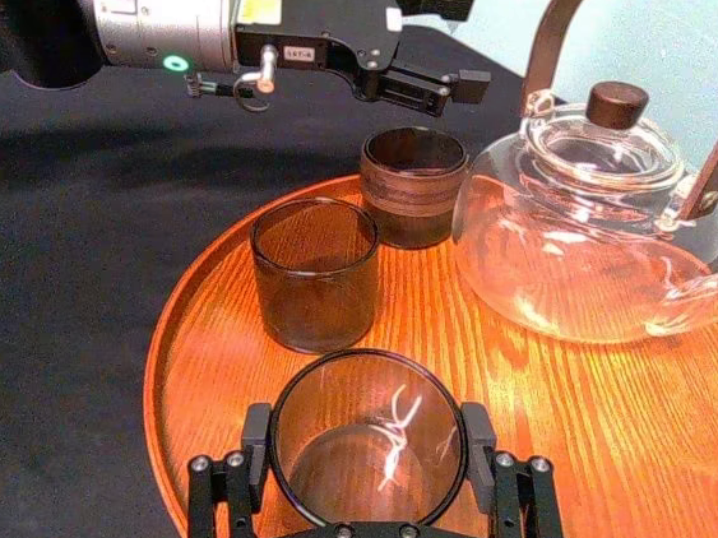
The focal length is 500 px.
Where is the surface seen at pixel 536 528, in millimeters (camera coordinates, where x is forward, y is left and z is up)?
(143, -51, -74)

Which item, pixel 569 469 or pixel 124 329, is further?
pixel 124 329

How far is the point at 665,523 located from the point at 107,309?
0.990 feet

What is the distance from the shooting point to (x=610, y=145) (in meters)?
0.251

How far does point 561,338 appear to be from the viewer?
0.270 metres

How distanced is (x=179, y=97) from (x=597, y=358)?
1.628 ft

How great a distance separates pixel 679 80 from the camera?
43.4cm

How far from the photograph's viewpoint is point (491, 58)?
66.9 centimetres

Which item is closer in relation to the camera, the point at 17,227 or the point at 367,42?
the point at 367,42

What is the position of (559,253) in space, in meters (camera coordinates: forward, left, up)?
(0.248, -0.098, 0.008)

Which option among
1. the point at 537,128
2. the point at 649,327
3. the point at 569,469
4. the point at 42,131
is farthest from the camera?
the point at 42,131

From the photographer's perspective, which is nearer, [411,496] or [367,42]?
[411,496]

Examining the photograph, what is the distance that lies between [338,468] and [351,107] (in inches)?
16.61

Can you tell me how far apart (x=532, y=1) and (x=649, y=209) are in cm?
44.8

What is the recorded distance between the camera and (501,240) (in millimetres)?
264

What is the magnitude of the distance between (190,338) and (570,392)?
0.202 metres

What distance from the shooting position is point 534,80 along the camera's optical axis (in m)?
0.293

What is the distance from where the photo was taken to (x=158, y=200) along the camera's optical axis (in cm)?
39.2

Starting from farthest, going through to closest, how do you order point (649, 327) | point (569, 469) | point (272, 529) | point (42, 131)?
point (42, 131) > point (649, 327) > point (569, 469) > point (272, 529)

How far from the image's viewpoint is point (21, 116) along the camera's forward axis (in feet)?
1.658

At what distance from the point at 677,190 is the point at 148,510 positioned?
26.9 cm

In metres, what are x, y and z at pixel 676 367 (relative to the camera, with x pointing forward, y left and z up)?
(0.265, -0.166, -0.052)

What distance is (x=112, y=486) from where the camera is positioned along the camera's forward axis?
21.6 centimetres
